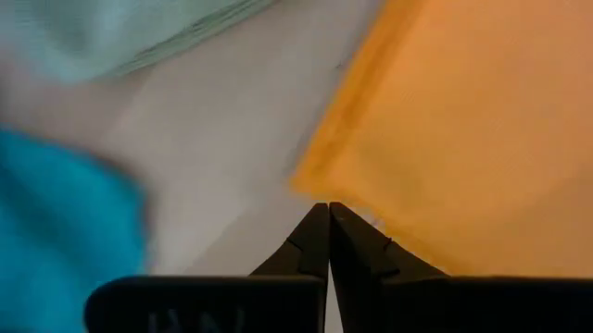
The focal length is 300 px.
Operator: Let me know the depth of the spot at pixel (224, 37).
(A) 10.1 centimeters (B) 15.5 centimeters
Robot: (B)
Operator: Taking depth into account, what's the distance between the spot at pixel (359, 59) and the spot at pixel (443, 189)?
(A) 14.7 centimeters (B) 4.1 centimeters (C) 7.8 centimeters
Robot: (C)
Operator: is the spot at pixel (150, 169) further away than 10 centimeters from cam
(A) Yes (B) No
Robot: (A)
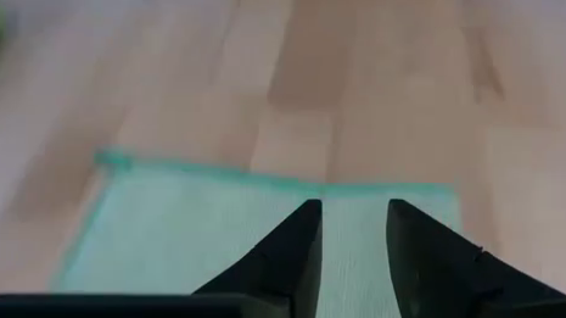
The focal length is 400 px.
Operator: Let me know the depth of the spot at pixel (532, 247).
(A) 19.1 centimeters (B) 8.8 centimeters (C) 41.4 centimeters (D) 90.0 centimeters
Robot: (A)
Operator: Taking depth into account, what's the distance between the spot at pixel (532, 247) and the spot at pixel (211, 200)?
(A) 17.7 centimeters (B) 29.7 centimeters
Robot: (A)
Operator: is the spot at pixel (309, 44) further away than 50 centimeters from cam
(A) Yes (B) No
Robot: (B)
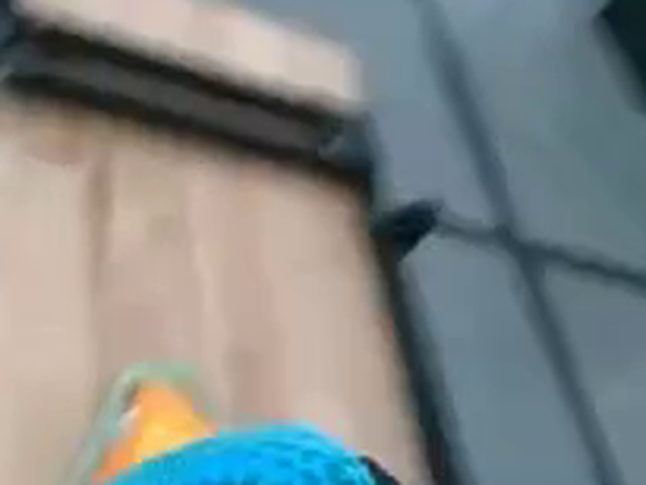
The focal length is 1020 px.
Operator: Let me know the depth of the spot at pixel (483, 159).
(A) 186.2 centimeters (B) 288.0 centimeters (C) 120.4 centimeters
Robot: (B)
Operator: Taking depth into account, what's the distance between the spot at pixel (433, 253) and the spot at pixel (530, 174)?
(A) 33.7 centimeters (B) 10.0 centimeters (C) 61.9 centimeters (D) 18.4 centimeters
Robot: (C)
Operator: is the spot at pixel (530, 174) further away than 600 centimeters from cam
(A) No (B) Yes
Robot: (A)
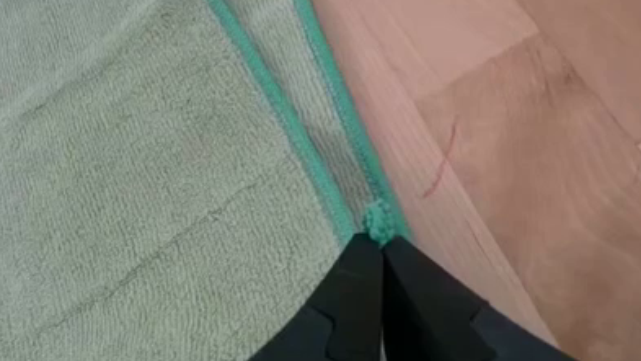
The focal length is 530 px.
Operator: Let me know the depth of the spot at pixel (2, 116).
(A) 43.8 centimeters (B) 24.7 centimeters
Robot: (B)
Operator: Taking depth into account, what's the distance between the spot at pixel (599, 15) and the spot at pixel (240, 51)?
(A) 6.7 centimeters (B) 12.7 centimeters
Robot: (B)
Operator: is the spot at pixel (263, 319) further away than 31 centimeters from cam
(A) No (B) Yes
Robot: (A)
